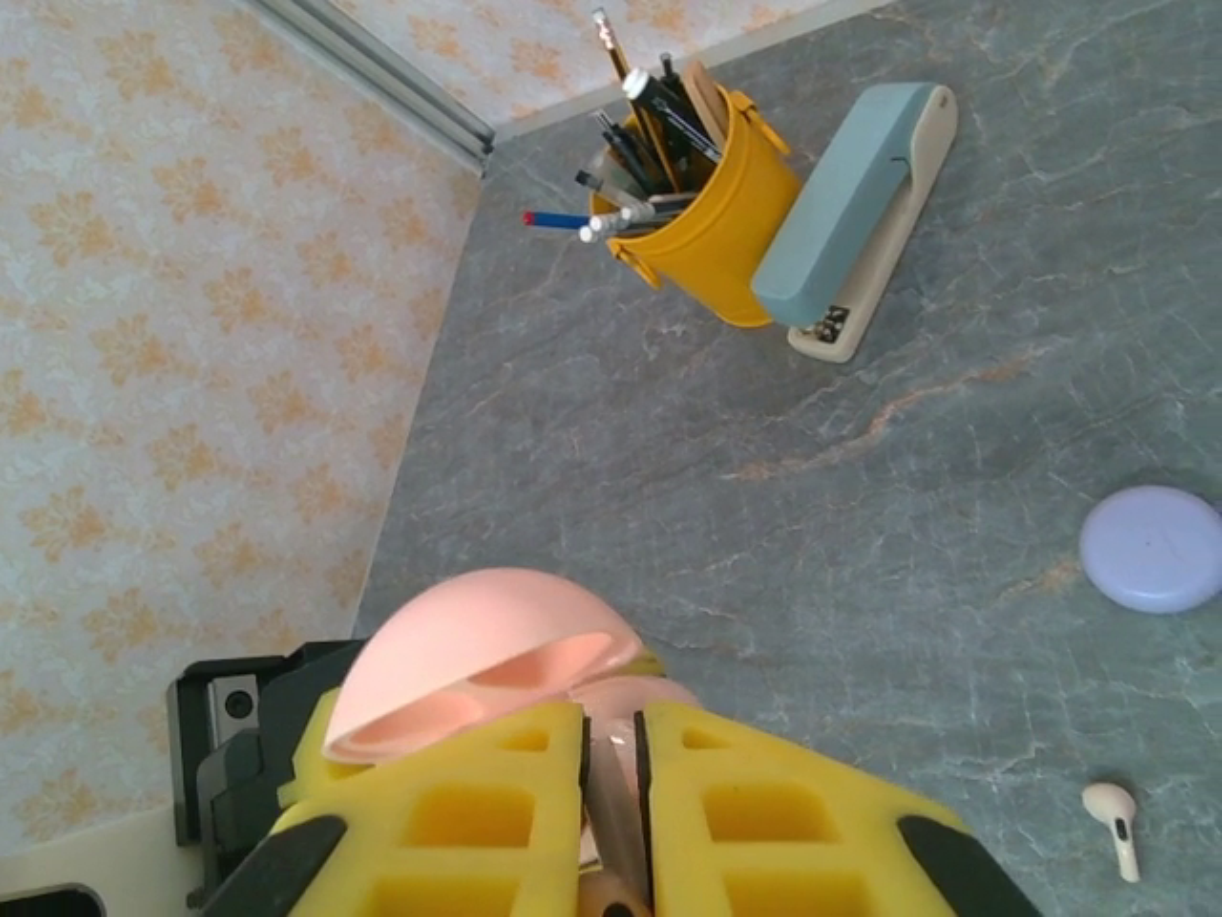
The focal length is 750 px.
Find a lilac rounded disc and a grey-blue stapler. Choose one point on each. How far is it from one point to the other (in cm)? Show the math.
Lilac rounded disc: pixel (1152, 539), depth ≈ 28.2 cm
Grey-blue stapler: pixel (825, 272), depth ≈ 37.7 cm
Gap across the image ≈ 15.9 cm
Depth gap = 37.7 - 28.2 = 9.5 cm
Distance = √(gap across the image² + depth gap²) = √(15.9² + 9.5²) = 18.5 cm
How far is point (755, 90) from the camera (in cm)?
52.7
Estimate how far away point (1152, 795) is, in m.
0.278
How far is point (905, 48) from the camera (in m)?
0.450
